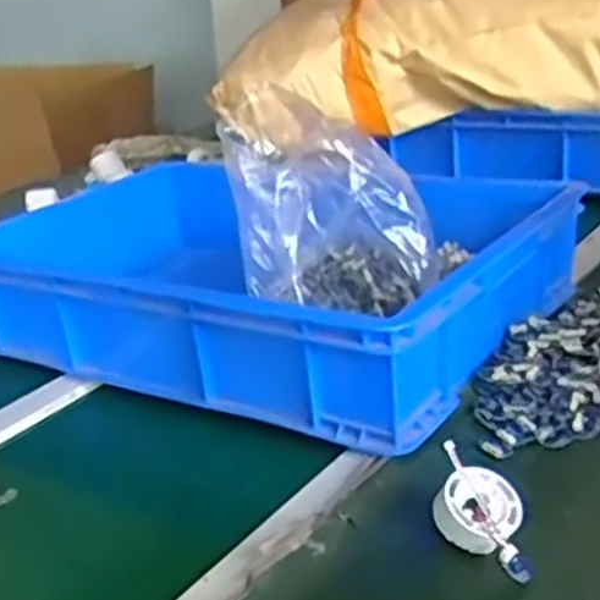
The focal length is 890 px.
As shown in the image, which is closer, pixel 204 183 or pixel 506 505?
pixel 506 505

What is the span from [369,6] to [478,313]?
27.82 inches

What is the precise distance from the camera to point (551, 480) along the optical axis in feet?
2.192

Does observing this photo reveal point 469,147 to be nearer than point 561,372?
No

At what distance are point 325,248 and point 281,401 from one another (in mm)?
245

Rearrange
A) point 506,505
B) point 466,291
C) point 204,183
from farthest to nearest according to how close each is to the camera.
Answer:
1. point 204,183
2. point 466,291
3. point 506,505

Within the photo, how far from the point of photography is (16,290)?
0.902m

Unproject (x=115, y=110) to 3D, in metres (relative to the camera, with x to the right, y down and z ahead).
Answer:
(-0.486, -0.496, 2.374)

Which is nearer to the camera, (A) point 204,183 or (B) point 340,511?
(B) point 340,511

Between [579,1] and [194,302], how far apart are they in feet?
2.749

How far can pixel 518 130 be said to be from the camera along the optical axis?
1330 millimetres

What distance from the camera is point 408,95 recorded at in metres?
1.349

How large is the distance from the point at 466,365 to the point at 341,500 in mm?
217

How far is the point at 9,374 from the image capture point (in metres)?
1.022

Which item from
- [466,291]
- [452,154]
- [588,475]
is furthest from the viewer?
[452,154]

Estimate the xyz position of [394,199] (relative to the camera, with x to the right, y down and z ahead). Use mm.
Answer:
(82, -87, 795)

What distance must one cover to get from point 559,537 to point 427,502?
0.302ft

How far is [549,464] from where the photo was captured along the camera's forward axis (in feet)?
2.282

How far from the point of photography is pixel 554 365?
804 mm

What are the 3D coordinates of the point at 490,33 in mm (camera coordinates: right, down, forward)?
(263, -367, 1291)

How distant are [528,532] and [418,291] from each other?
1.047 feet

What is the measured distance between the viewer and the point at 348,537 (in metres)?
0.614

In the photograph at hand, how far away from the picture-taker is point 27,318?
35.80 inches
